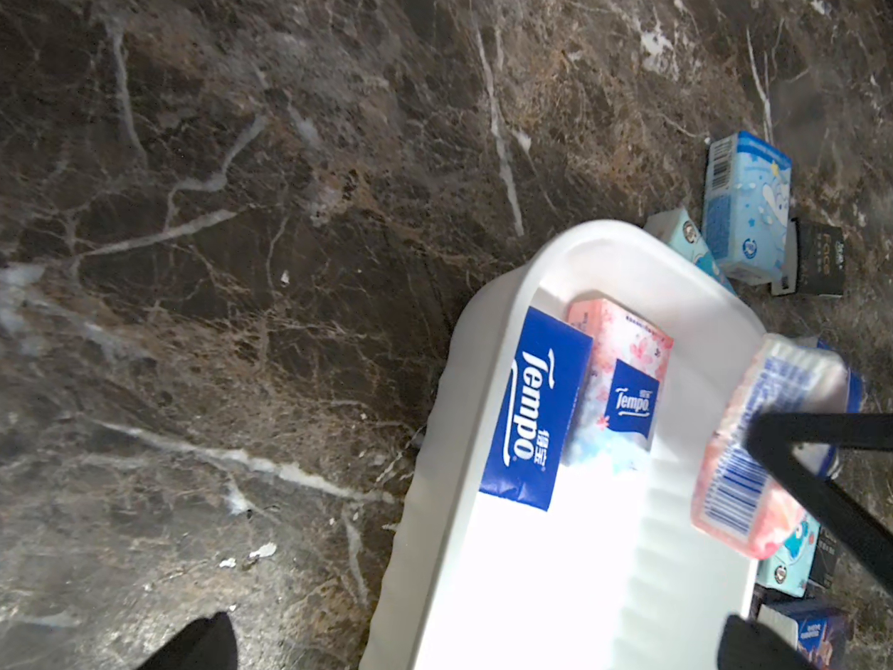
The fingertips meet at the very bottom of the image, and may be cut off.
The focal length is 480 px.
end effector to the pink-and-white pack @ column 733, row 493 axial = 7 centimetres
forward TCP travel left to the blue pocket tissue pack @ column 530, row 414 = 10 centimetres
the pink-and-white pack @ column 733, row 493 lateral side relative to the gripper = right
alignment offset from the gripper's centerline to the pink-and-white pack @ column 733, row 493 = right: 9 centimetres; down: 3 centimetres
